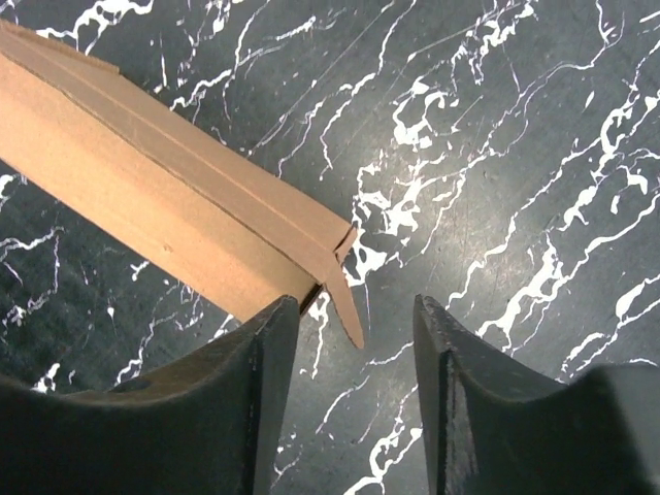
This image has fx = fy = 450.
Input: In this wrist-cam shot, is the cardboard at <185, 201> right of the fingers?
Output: No.
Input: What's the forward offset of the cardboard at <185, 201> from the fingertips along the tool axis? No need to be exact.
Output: I'd say 6cm.
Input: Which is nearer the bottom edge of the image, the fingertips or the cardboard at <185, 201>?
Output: The fingertips are closer to the bottom edge than the cardboard at <185, 201>.
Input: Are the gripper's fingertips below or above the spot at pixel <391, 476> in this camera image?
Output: In the camera image, the gripper's fingertips are above the spot at pixel <391, 476>.
